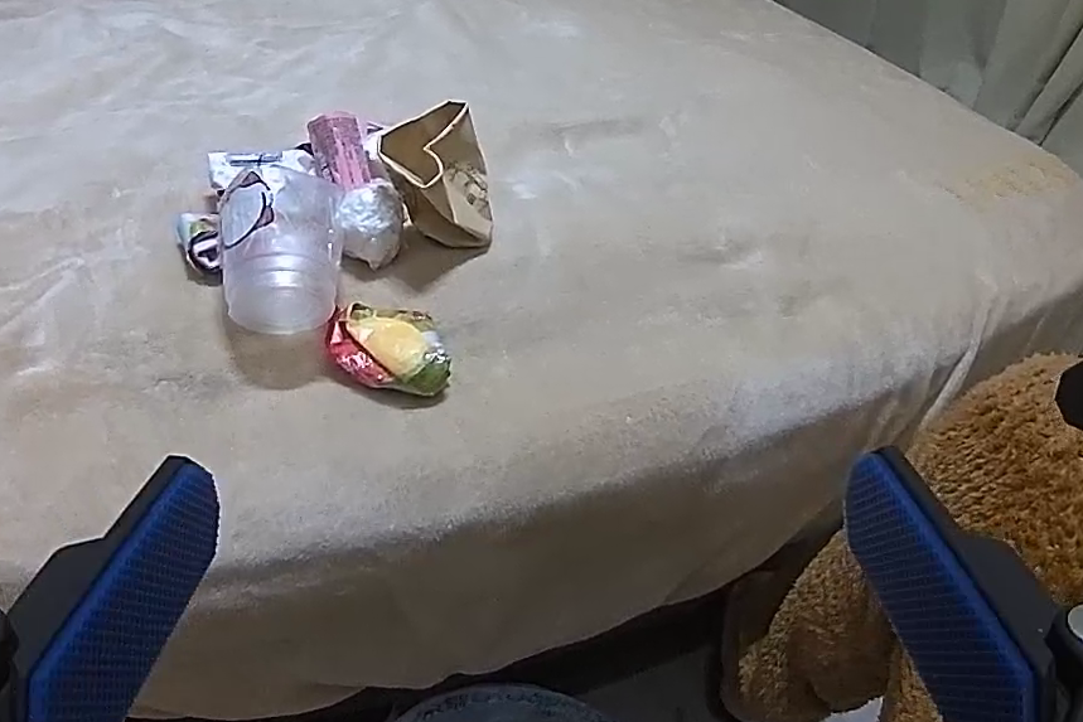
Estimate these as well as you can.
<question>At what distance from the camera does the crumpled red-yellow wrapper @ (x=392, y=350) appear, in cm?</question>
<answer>41.1cm</answer>
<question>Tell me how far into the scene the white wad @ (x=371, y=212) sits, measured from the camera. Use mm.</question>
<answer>459mm</answer>
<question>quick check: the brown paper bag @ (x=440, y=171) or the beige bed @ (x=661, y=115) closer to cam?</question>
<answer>The brown paper bag</answer>
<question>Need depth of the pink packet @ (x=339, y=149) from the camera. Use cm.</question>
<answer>50.3cm</answer>
